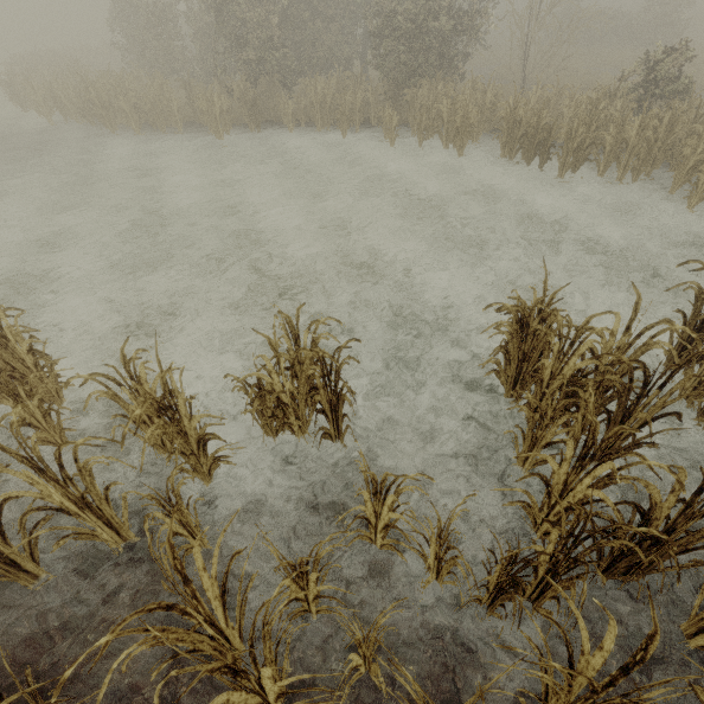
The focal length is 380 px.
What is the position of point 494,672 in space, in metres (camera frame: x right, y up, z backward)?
(1.20, -2.69, -3.11)

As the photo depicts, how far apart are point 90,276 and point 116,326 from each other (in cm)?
231

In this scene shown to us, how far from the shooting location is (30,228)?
1046 cm

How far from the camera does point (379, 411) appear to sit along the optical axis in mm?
5265

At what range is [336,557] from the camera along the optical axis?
3862 mm

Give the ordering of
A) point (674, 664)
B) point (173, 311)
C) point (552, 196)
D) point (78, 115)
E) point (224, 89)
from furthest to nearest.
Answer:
point (78, 115) > point (224, 89) > point (552, 196) > point (173, 311) > point (674, 664)

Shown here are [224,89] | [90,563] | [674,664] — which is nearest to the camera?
[674,664]

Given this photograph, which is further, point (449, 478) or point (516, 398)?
point (516, 398)

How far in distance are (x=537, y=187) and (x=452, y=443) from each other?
9.41 m

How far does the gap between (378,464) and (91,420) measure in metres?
4.10

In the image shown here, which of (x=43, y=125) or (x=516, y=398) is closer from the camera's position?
(x=516, y=398)

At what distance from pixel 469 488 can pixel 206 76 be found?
85.4 feet

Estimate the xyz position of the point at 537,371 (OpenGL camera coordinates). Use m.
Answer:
(2.24, -0.24, -4.53)

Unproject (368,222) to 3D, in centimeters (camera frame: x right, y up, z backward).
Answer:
(42, 335, -985)

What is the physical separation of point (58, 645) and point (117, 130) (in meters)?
21.0

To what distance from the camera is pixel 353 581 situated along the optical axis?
369 cm

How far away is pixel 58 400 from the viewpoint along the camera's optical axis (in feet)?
17.9

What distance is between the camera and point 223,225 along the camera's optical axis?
10.1 meters

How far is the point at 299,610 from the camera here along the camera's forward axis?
3.19m

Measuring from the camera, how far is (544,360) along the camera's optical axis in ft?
13.4

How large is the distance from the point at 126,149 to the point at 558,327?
18019 millimetres

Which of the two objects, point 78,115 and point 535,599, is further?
point 78,115

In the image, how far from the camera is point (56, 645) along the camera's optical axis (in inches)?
134
